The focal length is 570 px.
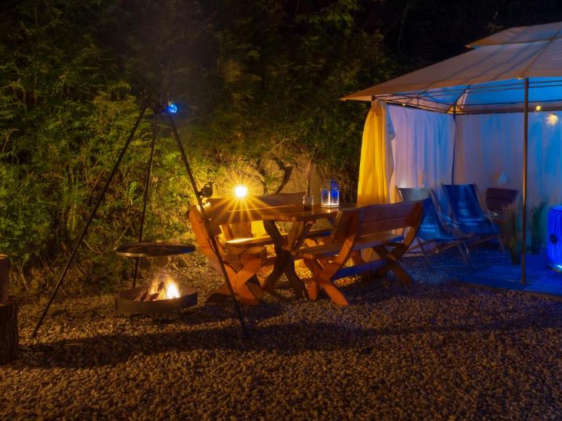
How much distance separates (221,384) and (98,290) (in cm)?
239

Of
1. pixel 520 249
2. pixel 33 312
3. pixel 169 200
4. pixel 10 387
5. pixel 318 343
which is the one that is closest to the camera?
pixel 10 387

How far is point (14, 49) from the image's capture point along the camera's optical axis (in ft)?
15.0

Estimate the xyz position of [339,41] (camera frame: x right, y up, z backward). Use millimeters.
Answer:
(851, 2450, -8231)

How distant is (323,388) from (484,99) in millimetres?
6133

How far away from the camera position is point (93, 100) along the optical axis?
4.92 meters

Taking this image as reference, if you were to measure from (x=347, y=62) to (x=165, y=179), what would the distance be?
353 centimetres

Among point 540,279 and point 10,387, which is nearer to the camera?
point 10,387

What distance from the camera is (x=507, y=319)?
4.29 meters

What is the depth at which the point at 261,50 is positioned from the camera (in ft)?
23.4

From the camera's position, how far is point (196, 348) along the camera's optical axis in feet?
11.7

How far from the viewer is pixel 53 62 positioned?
4.63m

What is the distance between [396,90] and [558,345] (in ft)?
10.1

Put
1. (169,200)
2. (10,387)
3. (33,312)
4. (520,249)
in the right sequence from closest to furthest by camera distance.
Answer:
(10,387) → (33,312) → (169,200) → (520,249)

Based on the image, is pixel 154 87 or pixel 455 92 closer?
pixel 154 87

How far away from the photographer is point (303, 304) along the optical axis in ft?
15.2

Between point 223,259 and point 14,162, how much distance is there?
1874mm

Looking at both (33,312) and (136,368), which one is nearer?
(136,368)

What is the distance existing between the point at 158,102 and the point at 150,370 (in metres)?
1.80

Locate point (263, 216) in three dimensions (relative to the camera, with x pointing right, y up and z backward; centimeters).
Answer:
(-14, -5, -449)

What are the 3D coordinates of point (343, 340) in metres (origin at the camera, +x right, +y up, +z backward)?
(0.41, -0.84, -3.75)

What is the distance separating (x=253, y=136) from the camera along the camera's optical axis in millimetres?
6657

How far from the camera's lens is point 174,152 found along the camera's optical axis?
5.51 meters
